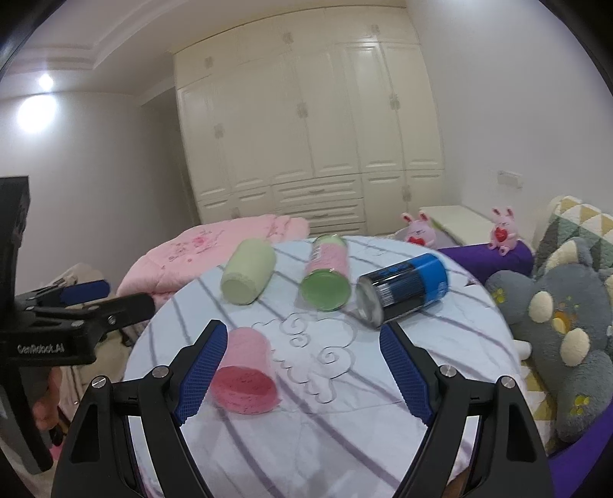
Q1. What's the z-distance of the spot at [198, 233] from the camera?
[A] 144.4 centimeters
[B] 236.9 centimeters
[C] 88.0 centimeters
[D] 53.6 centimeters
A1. A

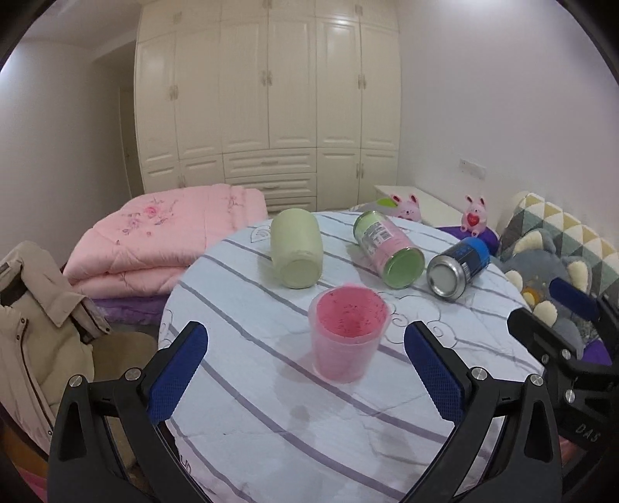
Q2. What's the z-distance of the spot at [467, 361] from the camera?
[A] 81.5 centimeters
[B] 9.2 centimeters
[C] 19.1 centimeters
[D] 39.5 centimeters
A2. C

